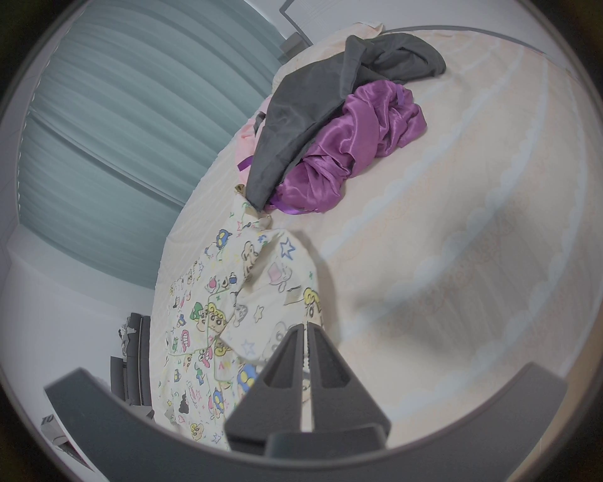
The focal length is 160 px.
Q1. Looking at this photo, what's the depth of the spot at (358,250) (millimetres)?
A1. Approximately 146 millimetres.

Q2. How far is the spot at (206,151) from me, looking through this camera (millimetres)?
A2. Roughly 1159 millimetres.

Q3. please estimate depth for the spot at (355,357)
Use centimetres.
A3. About 11.1 centimetres.

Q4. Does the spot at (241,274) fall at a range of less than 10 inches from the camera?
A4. yes

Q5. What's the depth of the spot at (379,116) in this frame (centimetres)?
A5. It's about 14.0 centimetres away.

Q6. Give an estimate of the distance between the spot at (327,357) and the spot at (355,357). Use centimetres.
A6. 7.1 centimetres or so.

